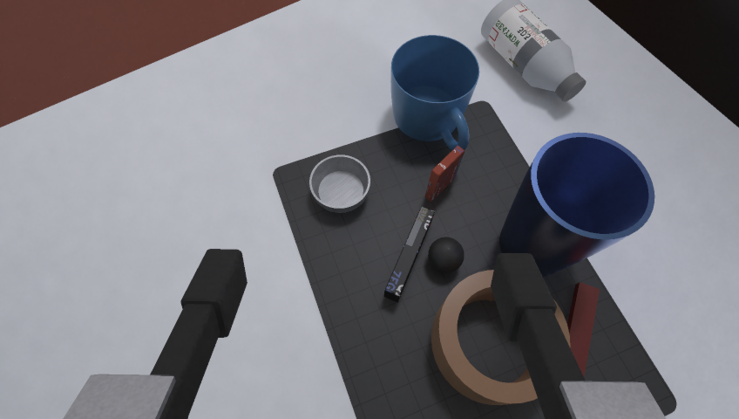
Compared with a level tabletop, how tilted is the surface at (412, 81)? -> 82°
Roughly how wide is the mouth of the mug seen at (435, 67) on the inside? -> 0.086 m
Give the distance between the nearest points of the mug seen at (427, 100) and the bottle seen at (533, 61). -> 0.073 m
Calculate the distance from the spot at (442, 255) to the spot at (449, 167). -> 0.083 m
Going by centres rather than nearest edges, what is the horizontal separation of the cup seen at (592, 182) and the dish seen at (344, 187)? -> 0.200 m
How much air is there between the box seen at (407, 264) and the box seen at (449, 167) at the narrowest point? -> 0.021 m
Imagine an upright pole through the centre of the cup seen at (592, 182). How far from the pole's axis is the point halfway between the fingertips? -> 0.200 m
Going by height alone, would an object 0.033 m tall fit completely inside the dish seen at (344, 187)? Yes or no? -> no
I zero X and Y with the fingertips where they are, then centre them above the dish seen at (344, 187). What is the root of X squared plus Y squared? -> 0.175 m
